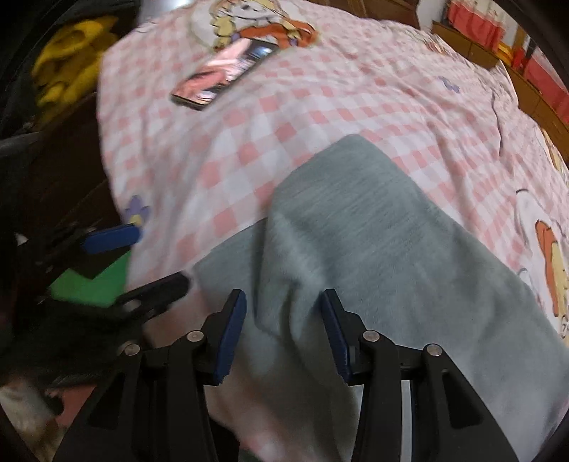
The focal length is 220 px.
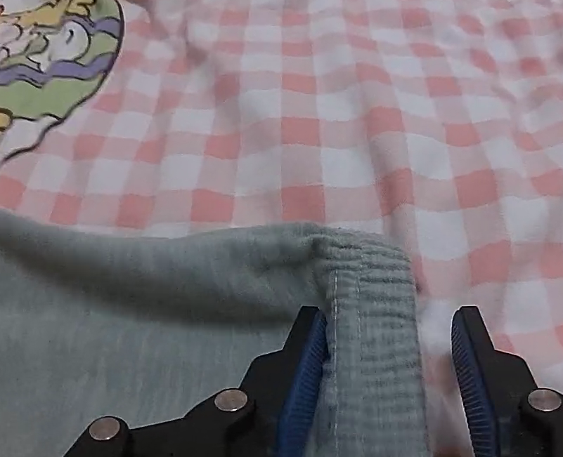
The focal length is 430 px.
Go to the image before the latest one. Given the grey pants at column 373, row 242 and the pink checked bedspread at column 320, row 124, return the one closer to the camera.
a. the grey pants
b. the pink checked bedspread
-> a. the grey pants
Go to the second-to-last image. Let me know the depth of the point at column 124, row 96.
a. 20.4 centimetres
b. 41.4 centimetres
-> a. 20.4 centimetres
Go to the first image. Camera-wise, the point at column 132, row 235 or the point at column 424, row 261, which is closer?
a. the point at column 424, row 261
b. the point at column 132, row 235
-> a. the point at column 424, row 261
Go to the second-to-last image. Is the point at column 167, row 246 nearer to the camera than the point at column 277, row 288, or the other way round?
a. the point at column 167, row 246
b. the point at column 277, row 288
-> b. the point at column 277, row 288
